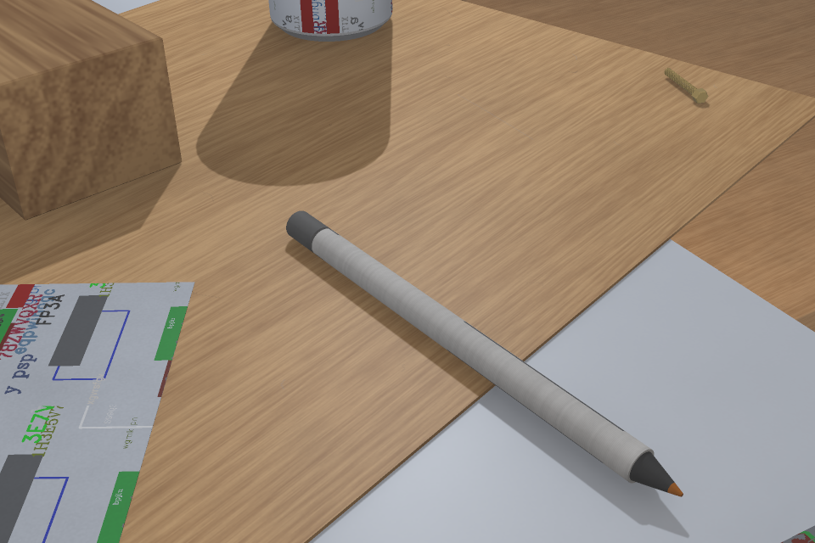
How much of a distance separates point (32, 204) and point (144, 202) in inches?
1.30

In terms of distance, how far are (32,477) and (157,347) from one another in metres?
0.048

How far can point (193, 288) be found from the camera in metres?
0.276

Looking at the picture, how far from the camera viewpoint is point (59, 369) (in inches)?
9.76

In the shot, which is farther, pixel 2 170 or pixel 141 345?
pixel 2 170

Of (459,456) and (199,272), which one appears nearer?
(459,456)

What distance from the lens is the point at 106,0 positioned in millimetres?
471

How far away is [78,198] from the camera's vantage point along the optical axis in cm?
31.5

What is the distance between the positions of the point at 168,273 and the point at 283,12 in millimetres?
175

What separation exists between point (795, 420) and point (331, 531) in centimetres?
10.9

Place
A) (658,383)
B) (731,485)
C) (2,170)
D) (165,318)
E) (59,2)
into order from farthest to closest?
(59,2) → (2,170) → (165,318) → (658,383) → (731,485)

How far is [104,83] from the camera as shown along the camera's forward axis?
305mm

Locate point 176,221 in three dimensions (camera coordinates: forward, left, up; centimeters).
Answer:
(30.5, 7.0, 1.5)

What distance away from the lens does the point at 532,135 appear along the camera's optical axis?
1.146 feet

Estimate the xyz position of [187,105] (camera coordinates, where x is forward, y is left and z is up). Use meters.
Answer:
(0.373, 0.081, 0.061)

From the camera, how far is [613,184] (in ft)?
1.050

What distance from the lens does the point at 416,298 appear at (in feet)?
0.842

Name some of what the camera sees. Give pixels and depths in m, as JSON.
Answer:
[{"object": "pen", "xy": [487, 357], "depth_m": 0.238}]
